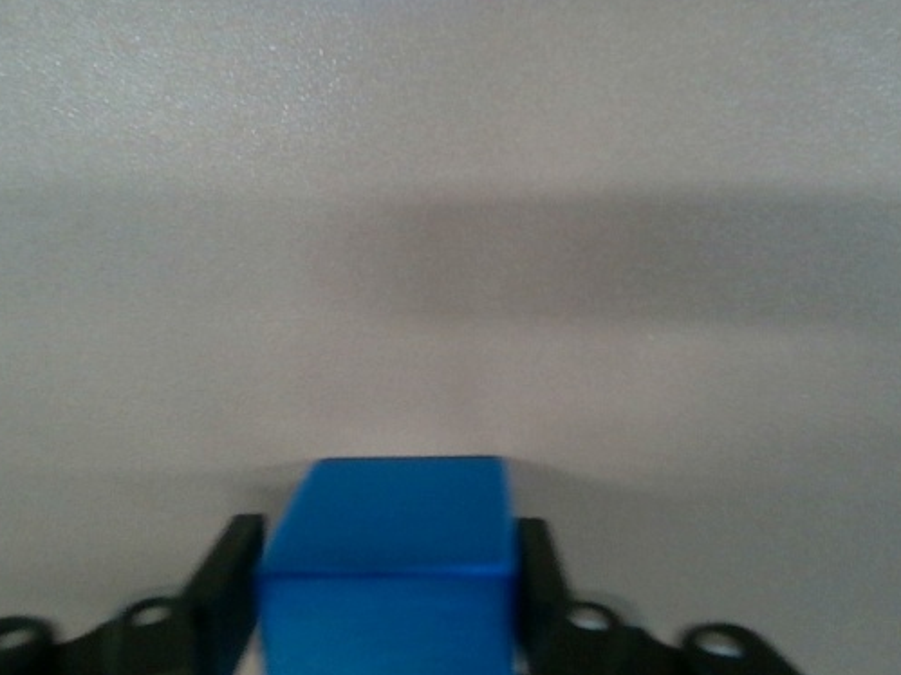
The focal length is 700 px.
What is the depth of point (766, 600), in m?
0.173
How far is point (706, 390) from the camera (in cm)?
16.3
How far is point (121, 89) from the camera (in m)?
0.155
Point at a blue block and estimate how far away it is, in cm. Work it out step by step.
Location: (389, 564)
Edge pixels: (260, 593), (513, 593)
Span in the image = 513 − 260 = 253 px
Real span ≈ 4.6 cm
Depth = focal length × real span / span in the image = 700 × 4.6 / 253 = 12.7 cm
